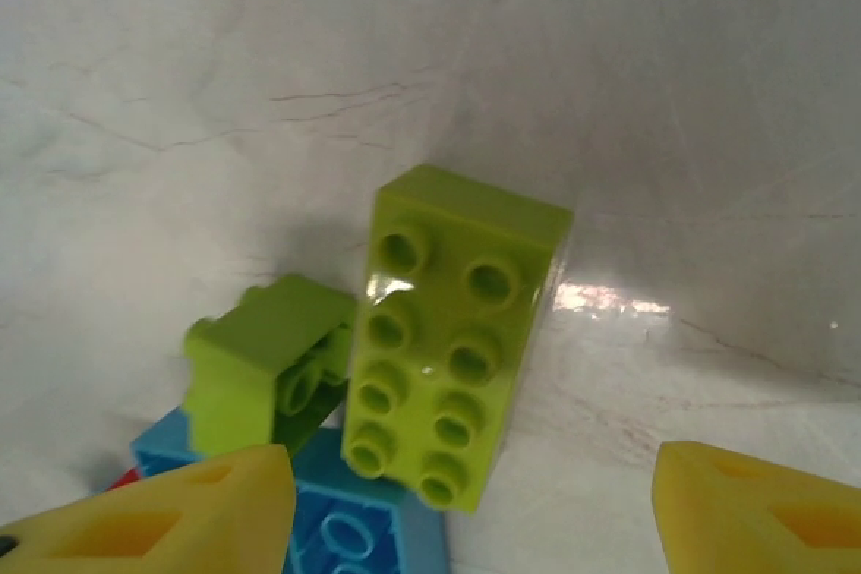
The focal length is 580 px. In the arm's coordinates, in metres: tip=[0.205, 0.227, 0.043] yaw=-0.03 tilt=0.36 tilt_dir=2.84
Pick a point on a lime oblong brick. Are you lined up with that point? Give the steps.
Lime oblong brick: pixel (457, 334)
Going straight down, the gripper lands at: (497, 419)
Error right in the image: about -0.008 m
Error up in the image: about 0.017 m
Image right, in the arm's axes = (cos(yaw), sin(yaw)) = (cos(-0.03), sin(-0.03)) = (1.000, -0.030)
Image up, in the arm's axes = (-sin(yaw), cos(yaw)) = (0.030, 1.000)
Move = error right * image right + error up * image up = -0.008 * (1.000, -0.030) + 0.017 * (0.030, 1.000) = (-0.007, 0.017) m
Goal = tip + move = (0.205, 0.227) + (-0.007, 0.017) = (0.198, 0.244) m
Distance to move = sqrt((-0.007)^2 + 0.017^2) = 0.018 m
Lined up (within 0.02 m)? 0.018 < 0.02, so yes
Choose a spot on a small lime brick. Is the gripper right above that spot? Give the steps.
Small lime brick: pixel (264, 363)
Going straight down, the gripper lands at: (497, 419)
Error right in the image: about -0.042 m
Error up in the image: about 0.010 m
Image right, in the arm's axes = (cos(yaw), sin(yaw)) = (cos(-0.03), sin(-0.03)) = (1.000, -0.030)
Image up, in the arm's axes = (-sin(yaw), cos(yaw)) = (0.030, 1.000)
Move = error right * image right + error up * image up = -0.042 * (1.000, -0.030) + 0.010 * (0.030, 1.000) = (-0.042, 0.011) m
Goal = tip + move = (0.205, 0.227) + (-0.042, 0.011) = (0.163, 0.238) m
Distance to move = sqrt((-0.042)^2 + 0.011^2) = 0.043 m
Lined up (within 0.02 m)? 0.043 >= 0.02, so no
